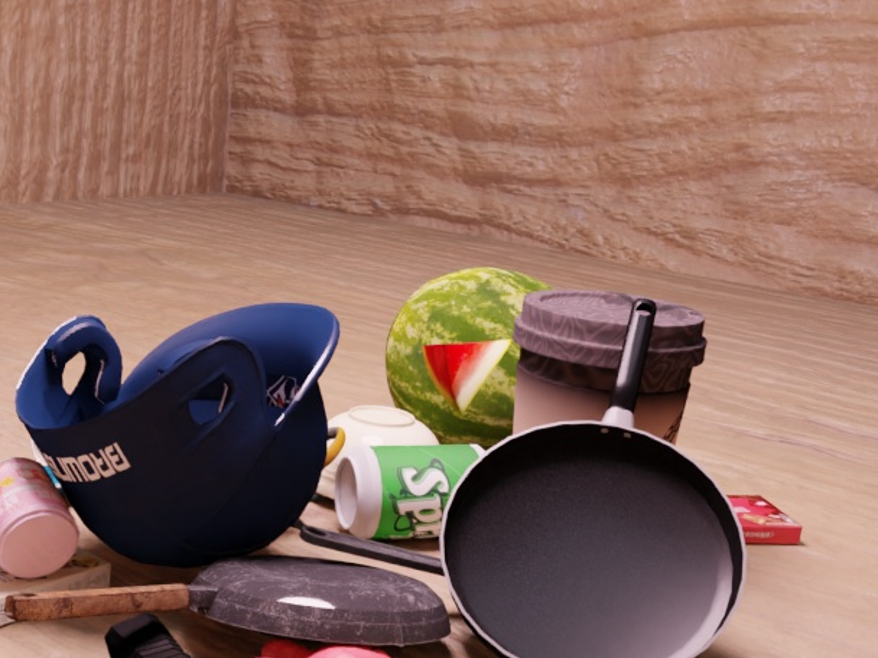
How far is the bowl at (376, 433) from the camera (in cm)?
133.9
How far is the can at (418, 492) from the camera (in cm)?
123.5
